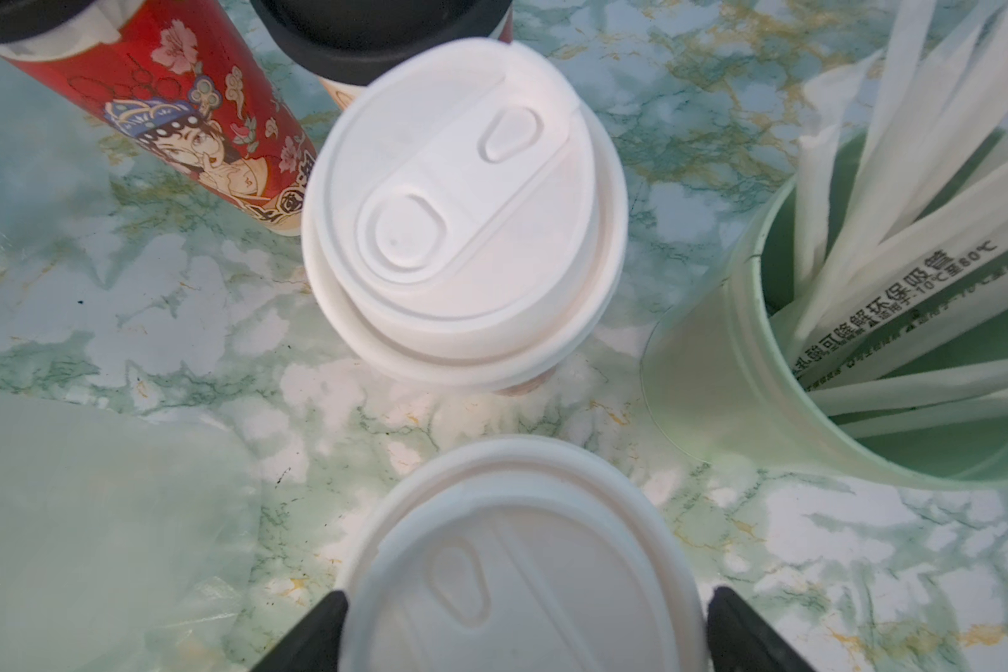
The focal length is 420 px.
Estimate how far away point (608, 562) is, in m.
0.089
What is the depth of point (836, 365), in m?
0.202
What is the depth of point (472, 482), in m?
0.093
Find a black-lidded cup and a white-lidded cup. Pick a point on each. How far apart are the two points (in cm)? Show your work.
Black-lidded cup: pixel (347, 40), depth ≈ 12.9 cm
White-lidded cup: pixel (465, 212), depth ≈ 10.7 cm
Gap in the image plane ≈ 6.9 cm
Depth gap = 12.9 - 10.7 = 2.2 cm
Straight-line distance = √(gap in the image plane² + depth gap²) = √(6.9² + 2.2²) = 7.2 cm
